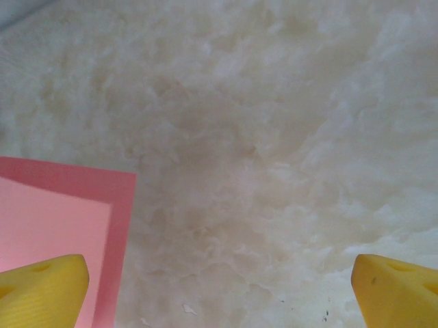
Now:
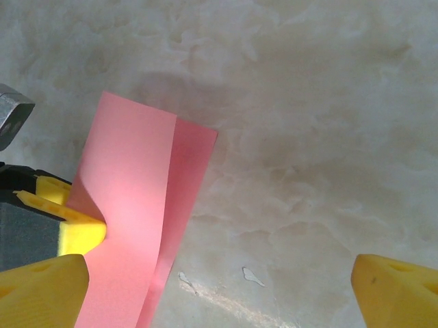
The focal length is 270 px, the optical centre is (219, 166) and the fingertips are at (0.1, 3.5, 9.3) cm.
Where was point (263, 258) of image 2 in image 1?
[195, 294]
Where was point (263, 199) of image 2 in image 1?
[190, 252]
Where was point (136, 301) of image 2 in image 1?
out of view
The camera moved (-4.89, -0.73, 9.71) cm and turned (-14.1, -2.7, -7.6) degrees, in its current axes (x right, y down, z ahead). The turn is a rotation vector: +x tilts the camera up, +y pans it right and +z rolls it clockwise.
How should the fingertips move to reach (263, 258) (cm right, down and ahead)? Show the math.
In image 1: (195, 294)
Lens distortion: small
Corrected for the turn = (195, 294) rotated by (14.1, 2.7, 7.6) degrees = (198, 217)
Disparity in x = 198 − 263 = -65 px
Pixels from centre = 198 − 219 = -21 px
Depth = (focal length × move right − pixels from centre × move ahead) ÷ disparity = (270 × (-4.89) − (-21) × 9.71) ÷ (-65) = (-1320.3 − (-203.91)) ÷ (-65) = -1116.39 ÷ (-65) = 17.2 cm
Right of the camera = (x − centre x) × depth ÷ focal length = (263 − 219) × 17.2 ÷ 270 = 2.8 cm
Down from the camera = (y − centre y) × depth ÷ focal length = (258 − 166) × 17.2 ÷ 270 = 5.9 cm
Offset = (right, down, depth) − fingertips = (2.8, 5.9, 17.2) − (0.1, 3.5, 9.3) = (2.7, 2.4, 7.9) cm
Between the fingers? no
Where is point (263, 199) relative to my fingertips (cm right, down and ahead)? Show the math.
In image 1: (190, 252)
Lens distortion: small
Corrected for the turn = (190, 252) rotated by (14.1, 2.7, 7.6) degrees = (198, 179)
Disparity in x = 198 − 263 = -65 px
Pixels from centre = 198 − 219 = -21 px
Depth = (focal length × move right − pixels from centre × move ahead) ÷ disparity = (270 × (-4.89) − (-21) × 9.71) ÷ (-65) = (-1320.3 − (-203.91)) ÷ (-65) = -1116.39 ÷ (-65) = 17.2 cm
Right of the camera = (x − centre x) × depth ÷ focal length = (263 − 219) × 17.2 ÷ 270 = 2.8 cm
Down from the camera = (y − centre y) × depth ÷ focal length = (199 − 166) × 17.2 ÷ 270 = 2.1 cm
Offset = (right, down, depth) − fingertips = (2.8, 2.1, 17.2) − (0.1, 3.5, 9.3) = (2.7, -1.4, 7.9) cm
Between the fingers? no
